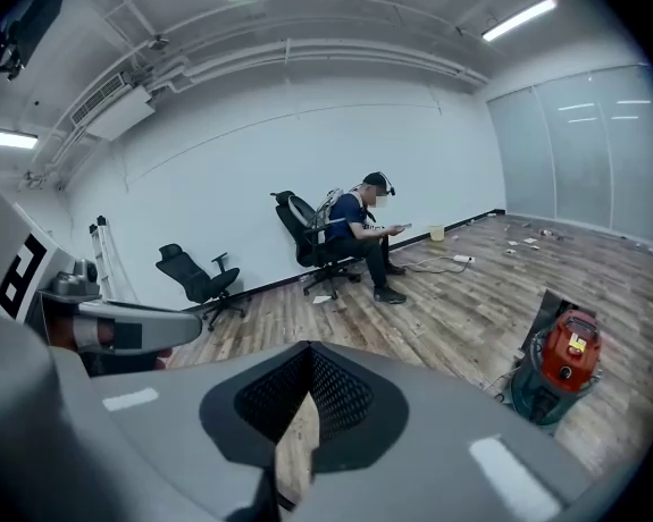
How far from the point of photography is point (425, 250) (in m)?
2.25

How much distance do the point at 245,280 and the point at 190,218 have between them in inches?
44.74

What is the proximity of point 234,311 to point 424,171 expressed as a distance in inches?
133.21

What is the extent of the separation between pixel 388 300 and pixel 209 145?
2.70m

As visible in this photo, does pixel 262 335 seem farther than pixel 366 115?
No

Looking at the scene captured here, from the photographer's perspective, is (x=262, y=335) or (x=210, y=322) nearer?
(x=262, y=335)

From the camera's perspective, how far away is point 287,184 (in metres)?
2.01

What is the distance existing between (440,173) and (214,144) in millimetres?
3360

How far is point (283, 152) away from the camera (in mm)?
1889

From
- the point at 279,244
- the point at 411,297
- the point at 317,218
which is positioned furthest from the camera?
the point at 279,244

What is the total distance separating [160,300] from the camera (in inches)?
77.57

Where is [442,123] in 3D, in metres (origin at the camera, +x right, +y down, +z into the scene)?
(2.021, -2.327, 2.173)

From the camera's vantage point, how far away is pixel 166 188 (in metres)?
1.63

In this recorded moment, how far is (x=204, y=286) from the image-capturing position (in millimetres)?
1652

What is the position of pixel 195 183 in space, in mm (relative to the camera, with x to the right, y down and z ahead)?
(-1648, -999, 1728)

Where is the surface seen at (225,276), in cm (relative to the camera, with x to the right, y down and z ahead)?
(-120.3, 18.7, 185.1)

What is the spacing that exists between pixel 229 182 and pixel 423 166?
2787 mm

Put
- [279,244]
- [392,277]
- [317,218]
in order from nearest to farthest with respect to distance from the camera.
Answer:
[317,218]
[392,277]
[279,244]

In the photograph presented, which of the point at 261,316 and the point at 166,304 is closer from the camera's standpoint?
the point at 261,316

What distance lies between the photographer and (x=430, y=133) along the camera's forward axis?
218.9 cm

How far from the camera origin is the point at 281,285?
7.691ft

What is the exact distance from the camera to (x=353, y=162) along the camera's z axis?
2103 mm

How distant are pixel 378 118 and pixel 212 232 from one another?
2786 millimetres
